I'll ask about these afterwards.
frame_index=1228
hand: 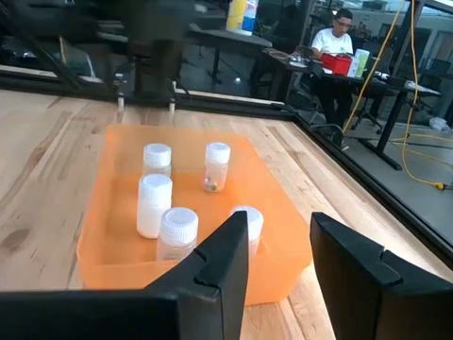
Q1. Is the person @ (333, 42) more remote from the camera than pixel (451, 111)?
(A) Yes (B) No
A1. (B)

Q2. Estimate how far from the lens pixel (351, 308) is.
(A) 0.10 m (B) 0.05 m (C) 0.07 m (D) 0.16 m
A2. (C)

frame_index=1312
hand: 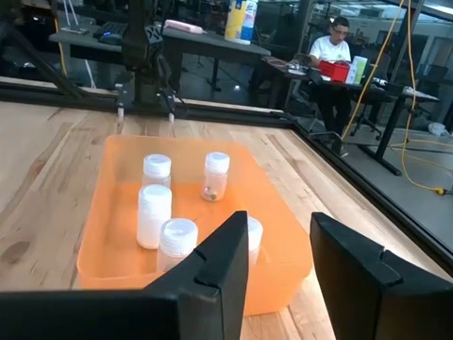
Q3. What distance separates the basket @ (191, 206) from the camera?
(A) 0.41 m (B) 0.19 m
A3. (A)

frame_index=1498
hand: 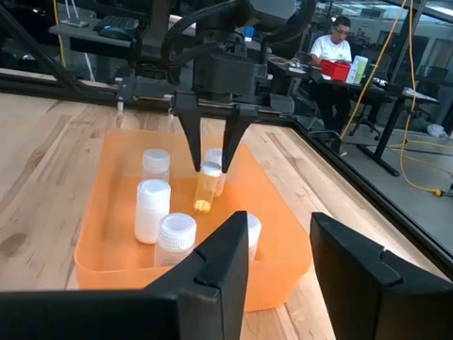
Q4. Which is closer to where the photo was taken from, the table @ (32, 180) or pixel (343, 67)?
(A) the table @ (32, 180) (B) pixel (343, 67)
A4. (A)

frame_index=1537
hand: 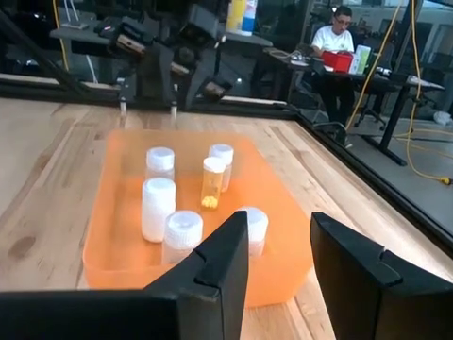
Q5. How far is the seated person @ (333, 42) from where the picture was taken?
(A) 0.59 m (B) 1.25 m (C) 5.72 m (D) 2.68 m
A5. (D)

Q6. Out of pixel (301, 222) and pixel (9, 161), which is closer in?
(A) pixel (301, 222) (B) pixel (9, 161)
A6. (A)

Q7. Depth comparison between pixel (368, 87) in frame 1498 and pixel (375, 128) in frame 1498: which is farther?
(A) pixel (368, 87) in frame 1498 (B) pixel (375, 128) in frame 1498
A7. (B)

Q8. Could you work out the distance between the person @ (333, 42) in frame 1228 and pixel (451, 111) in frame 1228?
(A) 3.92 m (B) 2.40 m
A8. (B)

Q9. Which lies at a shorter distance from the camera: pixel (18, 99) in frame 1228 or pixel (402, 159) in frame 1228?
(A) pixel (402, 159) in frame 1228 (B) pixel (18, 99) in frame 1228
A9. (B)

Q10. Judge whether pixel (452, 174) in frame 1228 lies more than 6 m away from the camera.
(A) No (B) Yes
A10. (A)

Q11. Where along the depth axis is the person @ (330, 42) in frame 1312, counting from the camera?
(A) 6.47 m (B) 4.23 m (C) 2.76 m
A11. (C)

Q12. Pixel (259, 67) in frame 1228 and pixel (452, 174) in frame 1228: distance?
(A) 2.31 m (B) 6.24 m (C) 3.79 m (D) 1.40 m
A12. (A)

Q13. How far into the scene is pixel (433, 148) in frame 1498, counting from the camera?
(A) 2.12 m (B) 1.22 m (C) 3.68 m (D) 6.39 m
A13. (C)

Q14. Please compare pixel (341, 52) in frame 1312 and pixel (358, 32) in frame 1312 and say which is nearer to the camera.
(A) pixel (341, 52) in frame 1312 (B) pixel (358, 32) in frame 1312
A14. (A)

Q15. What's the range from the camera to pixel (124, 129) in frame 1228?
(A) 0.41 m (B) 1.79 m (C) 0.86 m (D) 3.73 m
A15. (A)

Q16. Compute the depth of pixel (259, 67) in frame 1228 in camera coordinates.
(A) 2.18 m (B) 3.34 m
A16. (B)

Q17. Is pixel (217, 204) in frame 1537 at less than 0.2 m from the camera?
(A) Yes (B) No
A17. (B)

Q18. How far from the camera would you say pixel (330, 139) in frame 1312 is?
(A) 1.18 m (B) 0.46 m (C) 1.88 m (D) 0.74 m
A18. (D)

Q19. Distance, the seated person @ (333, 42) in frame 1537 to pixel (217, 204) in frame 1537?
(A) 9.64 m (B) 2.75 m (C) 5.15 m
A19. (B)

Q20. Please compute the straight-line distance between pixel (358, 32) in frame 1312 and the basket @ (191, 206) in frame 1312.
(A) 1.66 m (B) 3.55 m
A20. (B)

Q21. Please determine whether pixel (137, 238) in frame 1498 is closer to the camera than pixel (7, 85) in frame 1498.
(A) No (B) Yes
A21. (B)

